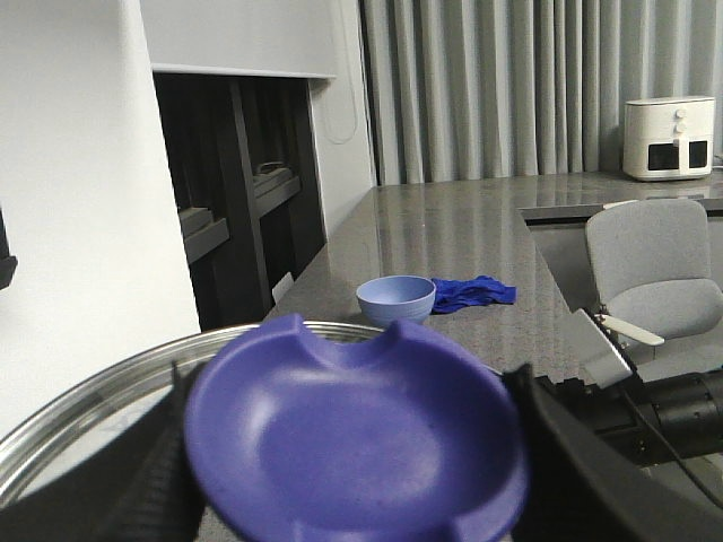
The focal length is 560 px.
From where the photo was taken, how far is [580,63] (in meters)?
2.277

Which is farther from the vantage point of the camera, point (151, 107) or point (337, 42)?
point (337, 42)

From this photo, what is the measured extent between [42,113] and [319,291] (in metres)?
0.759

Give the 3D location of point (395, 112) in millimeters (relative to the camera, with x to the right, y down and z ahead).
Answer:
(153, -614, 2518)

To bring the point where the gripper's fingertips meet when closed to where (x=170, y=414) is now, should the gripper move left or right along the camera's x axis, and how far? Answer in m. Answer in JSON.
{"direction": "left", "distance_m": 0.033}

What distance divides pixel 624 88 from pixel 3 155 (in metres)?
2.330

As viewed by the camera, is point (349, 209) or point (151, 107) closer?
point (151, 107)

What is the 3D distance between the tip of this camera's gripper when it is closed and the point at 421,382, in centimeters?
1.4

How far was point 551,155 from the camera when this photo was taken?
7.859 ft

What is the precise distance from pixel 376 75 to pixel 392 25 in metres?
0.215

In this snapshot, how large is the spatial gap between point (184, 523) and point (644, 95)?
2531mm

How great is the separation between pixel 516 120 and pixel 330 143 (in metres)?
0.823

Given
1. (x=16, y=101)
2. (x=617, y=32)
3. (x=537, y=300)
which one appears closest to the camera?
(x=16, y=101)

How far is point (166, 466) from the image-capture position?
94mm

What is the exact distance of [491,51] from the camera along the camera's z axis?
233.4 cm

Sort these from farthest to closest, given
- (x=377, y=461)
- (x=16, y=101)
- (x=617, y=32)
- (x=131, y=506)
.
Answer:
(x=617, y=32) > (x=16, y=101) > (x=377, y=461) > (x=131, y=506)

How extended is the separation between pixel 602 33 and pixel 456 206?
38.33 inches

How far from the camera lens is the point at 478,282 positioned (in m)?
1.095

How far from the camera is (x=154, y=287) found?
2.419 feet

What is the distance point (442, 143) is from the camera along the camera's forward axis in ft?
8.195

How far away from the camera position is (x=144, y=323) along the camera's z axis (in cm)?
71.0

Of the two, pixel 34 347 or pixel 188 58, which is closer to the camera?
pixel 34 347

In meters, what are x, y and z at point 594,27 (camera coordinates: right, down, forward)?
(0.926, -0.878, 2.237)

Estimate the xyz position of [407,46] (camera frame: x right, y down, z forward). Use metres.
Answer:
(0.194, -0.866, 2.404)

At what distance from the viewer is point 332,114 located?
247.9cm

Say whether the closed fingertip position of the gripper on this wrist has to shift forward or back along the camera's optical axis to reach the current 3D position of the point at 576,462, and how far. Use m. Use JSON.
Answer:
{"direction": "back", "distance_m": 0.027}

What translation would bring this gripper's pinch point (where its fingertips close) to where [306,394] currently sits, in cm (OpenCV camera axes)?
(-1.1, -0.2, 0.2)
